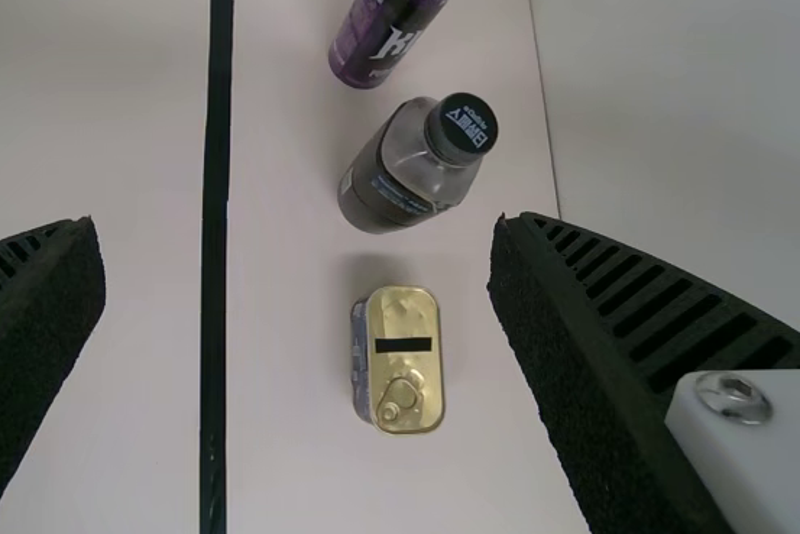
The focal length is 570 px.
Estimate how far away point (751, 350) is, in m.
0.070
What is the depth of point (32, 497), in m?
0.354
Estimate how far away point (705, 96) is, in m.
0.391
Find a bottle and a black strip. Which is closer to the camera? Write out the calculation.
Bottle: at (415, 170), depth ≈ 34.8 cm
Black strip: at (216, 167), depth ≈ 44.5 cm
Compare the depths: 34.8 < 44.5
Closer to the camera: bottle
